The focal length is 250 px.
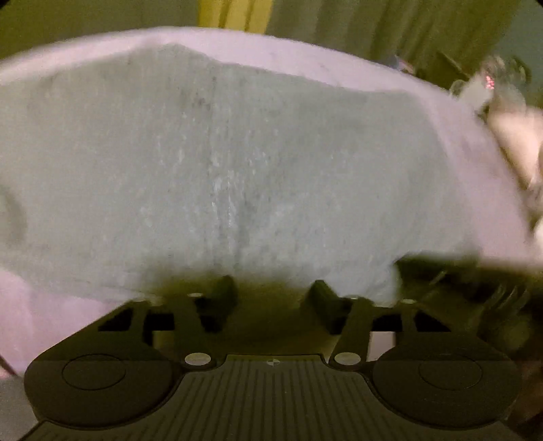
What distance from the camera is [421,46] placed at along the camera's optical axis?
97.8 cm

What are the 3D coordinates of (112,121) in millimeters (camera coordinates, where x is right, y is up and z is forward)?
(-143, 101, 183)

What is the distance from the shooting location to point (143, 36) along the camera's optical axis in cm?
28.2

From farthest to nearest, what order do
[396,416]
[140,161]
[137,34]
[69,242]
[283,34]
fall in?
[283,34] → [137,34] → [140,161] → [69,242] → [396,416]

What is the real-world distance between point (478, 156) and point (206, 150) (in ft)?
1.845

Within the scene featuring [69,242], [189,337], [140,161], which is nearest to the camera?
[189,337]

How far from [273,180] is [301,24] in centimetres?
119.0

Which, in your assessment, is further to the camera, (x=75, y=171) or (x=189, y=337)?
(x=75, y=171)

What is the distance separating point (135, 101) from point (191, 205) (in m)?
0.130

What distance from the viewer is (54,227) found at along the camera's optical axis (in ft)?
0.460

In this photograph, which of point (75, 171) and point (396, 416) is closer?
point (396, 416)

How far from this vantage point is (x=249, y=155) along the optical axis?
0.671 ft

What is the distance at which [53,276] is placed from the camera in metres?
0.135

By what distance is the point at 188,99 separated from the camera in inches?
8.23

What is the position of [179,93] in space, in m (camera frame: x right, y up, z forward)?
(-0.087, 0.134, 0.208)

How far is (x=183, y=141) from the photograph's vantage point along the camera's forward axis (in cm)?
19.3

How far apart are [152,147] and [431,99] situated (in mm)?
608

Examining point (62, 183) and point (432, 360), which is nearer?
point (432, 360)

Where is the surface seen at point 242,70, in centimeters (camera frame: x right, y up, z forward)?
(-2.9, 17.8, 23.8)

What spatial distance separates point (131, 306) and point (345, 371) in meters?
0.080

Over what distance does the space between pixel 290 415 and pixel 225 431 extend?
1.4 cm

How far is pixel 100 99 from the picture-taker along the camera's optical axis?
0.186 metres

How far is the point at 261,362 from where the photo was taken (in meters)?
0.063
